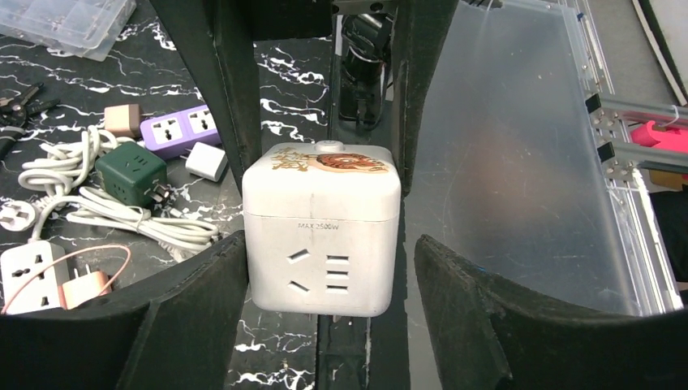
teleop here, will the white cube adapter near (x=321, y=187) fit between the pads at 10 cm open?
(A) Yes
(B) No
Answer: (A)
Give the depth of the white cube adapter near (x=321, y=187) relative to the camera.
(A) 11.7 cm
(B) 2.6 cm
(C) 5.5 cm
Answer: (A)
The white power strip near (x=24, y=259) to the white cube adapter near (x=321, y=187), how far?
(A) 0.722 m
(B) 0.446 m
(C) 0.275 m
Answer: (B)
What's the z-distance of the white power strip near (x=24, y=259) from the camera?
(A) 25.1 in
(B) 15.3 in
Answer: (B)
